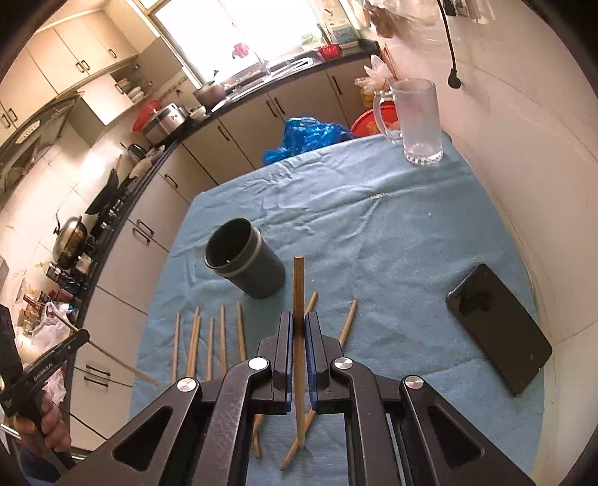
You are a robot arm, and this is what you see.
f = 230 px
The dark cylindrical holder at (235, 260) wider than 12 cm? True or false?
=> false
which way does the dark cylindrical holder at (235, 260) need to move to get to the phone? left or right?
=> right
